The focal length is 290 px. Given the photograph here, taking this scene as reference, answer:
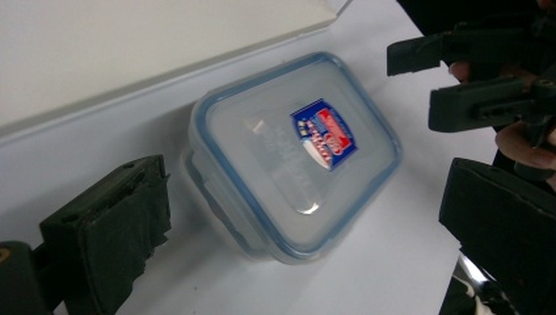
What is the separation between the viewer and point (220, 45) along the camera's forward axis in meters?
0.194

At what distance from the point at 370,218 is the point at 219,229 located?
122 millimetres

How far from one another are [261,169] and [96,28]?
0.121 meters

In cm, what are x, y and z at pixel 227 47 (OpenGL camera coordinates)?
(-3.5, 7.6, -19.6)

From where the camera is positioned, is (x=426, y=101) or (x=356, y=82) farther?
(x=426, y=101)

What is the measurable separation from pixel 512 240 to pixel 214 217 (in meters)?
0.133

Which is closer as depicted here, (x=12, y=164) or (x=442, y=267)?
(x=12, y=164)

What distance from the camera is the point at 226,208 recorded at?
132 mm

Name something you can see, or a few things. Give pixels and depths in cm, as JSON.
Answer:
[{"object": "box", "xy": [295, 150], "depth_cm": 14.3}]

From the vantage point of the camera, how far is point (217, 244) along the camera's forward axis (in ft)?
0.513

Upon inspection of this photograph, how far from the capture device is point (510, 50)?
7.35 inches

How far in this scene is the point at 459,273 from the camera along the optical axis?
250 mm

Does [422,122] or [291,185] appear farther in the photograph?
[422,122]

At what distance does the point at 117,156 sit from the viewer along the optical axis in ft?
0.485

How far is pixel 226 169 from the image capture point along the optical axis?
4.77 inches

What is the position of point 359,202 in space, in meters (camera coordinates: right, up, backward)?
(0.044, -0.024, -0.153)

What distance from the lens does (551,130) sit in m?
0.187

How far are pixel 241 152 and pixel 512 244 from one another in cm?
9.7
